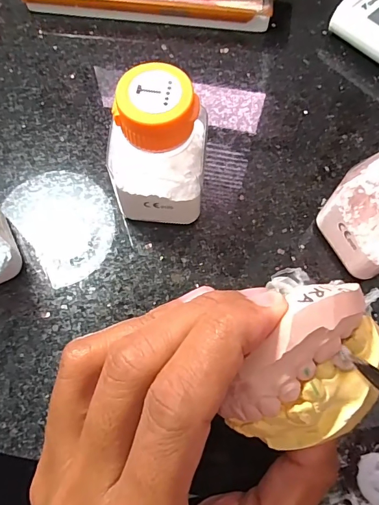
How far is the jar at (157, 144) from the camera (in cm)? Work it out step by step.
Opposite edges: (161, 62), (148, 221)
Actual size ≈ 7.1 cm
Size in pixels = √((161 - 148)² + (221 - 62)²) = 160 px
Focal length ≈ 390 px
Distance = focal length × actual size / size in pixels = 390 × 7.1 / 160 = 17.3 cm
